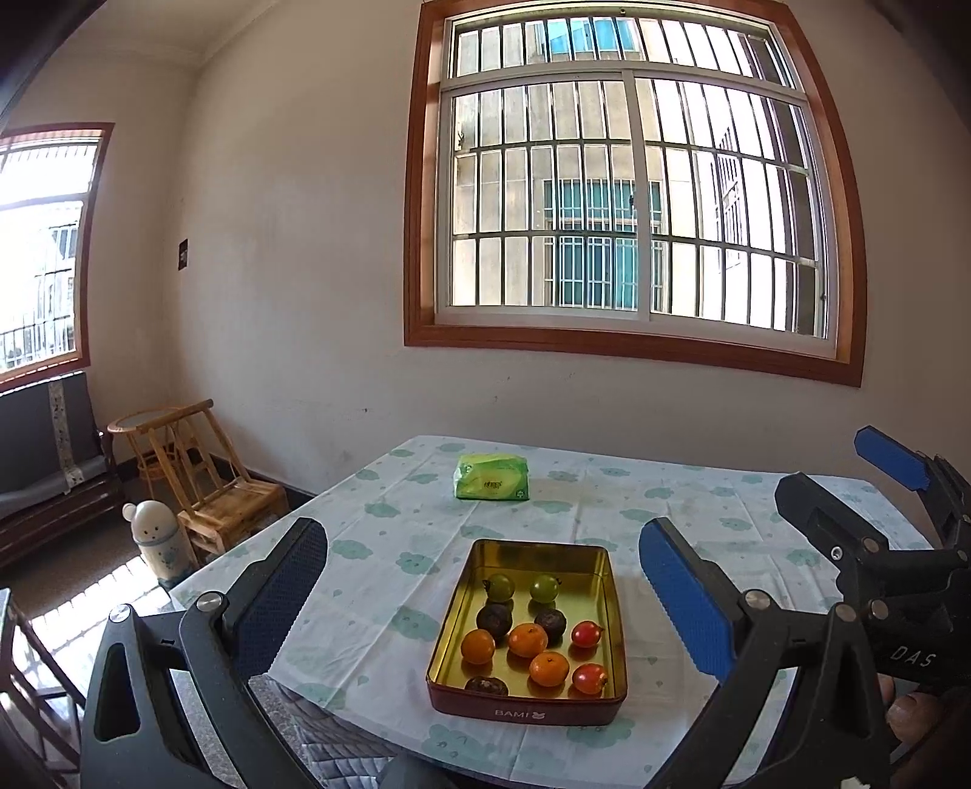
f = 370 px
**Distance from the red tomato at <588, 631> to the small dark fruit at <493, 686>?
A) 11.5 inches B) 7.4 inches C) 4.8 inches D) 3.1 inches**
C) 4.8 inches

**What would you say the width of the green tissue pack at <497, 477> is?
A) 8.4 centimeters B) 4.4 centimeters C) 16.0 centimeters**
A) 8.4 centimeters

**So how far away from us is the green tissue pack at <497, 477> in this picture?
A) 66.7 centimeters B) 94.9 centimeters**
A) 66.7 centimeters

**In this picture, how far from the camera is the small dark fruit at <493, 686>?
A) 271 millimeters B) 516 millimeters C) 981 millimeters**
A) 271 millimeters

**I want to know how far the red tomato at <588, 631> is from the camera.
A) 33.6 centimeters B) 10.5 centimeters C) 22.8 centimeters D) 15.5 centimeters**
A) 33.6 centimeters

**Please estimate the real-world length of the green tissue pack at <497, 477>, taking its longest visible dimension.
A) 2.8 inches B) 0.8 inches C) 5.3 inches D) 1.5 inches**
C) 5.3 inches

